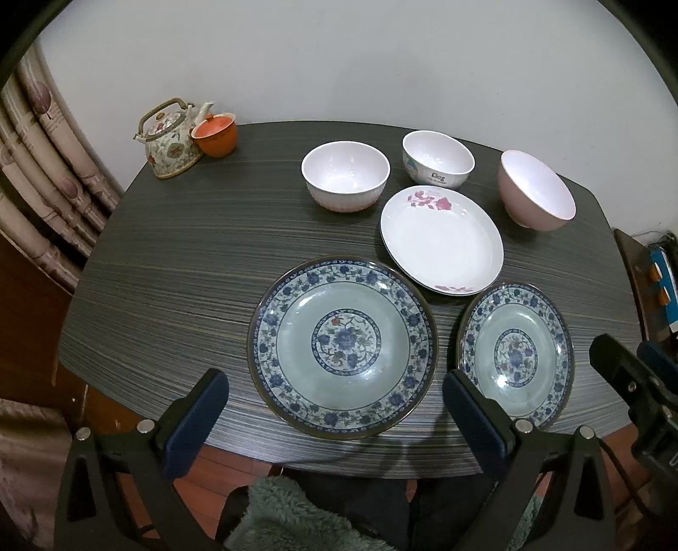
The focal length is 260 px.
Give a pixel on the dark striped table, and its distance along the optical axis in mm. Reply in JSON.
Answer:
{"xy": [178, 263], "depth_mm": 326}

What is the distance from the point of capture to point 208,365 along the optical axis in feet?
0.88

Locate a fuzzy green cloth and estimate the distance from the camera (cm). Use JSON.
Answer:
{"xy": [288, 513], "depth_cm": 18.3}

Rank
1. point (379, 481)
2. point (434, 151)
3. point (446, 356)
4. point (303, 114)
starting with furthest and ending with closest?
point (303, 114) → point (434, 151) → point (446, 356) → point (379, 481)

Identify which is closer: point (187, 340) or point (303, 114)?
point (187, 340)

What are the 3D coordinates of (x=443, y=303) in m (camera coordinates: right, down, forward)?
(0.129, 0.014, 0.294)

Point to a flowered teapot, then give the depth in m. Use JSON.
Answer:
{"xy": [171, 138], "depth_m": 0.354}

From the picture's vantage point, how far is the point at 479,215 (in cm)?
32.3

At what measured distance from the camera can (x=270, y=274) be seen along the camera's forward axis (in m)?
0.32

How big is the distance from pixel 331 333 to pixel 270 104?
490 mm

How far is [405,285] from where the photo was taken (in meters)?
0.28

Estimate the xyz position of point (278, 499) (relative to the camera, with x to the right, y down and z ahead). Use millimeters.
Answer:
(-58, 208, 196)

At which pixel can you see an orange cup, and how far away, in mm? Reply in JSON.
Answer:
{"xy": [214, 133], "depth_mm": 359}

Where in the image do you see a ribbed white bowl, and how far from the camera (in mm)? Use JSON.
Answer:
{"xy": [345, 175], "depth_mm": 361}

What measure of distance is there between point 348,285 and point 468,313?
5.56 inches

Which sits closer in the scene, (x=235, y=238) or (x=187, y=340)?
(x=187, y=340)

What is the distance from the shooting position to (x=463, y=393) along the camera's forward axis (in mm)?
88

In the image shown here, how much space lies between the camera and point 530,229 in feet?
1.14

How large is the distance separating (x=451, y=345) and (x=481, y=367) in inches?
1.79

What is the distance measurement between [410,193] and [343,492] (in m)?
0.38

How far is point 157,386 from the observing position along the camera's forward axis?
25.3 centimetres

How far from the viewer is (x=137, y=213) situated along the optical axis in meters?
0.38

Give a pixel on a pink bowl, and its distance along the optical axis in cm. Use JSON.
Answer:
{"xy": [536, 195], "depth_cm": 34.0}
